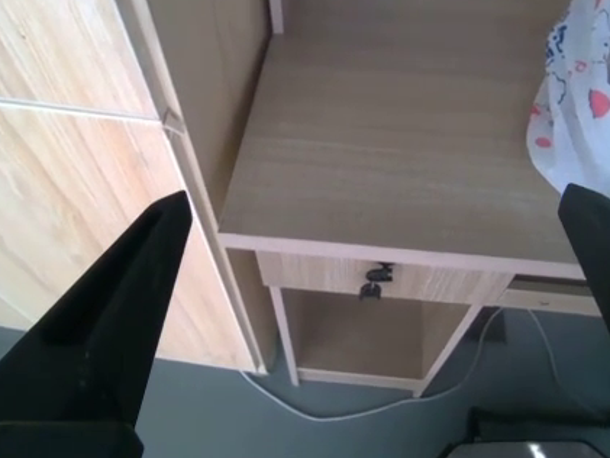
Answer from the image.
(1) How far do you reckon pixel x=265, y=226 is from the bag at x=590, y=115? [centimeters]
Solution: ~32.5 cm
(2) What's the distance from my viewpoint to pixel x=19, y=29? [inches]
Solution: ~13.8 in
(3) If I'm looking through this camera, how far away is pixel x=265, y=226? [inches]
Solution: ~18.6 in
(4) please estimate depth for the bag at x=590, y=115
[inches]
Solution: ~17.4 in
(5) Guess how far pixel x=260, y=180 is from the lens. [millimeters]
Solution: ~504 mm
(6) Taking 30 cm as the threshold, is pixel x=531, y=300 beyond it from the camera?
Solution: yes
